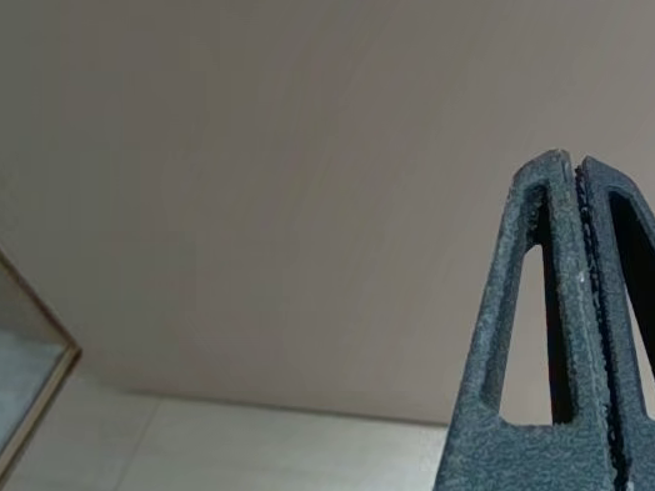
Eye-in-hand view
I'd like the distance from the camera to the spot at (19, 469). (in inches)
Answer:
Around 40.3 inches.
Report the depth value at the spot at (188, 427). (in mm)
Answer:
984 millimetres from the camera.
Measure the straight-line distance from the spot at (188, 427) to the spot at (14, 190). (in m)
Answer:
Close to 0.351 metres.
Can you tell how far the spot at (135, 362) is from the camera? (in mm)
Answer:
I'd say 983 millimetres.
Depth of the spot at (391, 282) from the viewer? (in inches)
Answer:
28.5 inches from the camera.
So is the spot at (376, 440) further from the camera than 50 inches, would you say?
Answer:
No.
